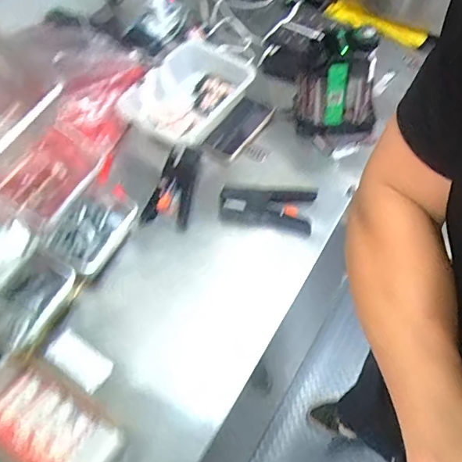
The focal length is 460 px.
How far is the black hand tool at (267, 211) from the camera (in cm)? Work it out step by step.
Edges: (219, 207), (311, 223)
Real size across the line of sight ≈ 16.6 cm
Apparent size = √((311 − 219)² + (223 − 207)²) = 93 px
Depth = focal length × real size / apparent size = 460 × 16.6 / 93 = 82.1 cm
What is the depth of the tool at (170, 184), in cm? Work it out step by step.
Edges: (196, 149), (179, 230)
Real size across the line of sight ≈ 15.6 cm
Apparent size = √((196 − 179)² + (230 − 149)²) = 83 px
Depth = focal length × real size / apparent size = 460 × 15.6 / 83 = 86.5 cm
